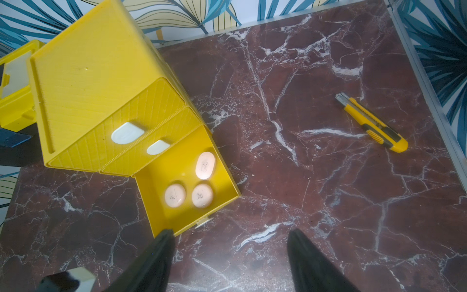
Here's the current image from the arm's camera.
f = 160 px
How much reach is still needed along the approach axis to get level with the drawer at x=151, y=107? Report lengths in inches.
6.8
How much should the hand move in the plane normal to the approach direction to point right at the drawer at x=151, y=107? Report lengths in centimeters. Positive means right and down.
[-11.5, -2.4]
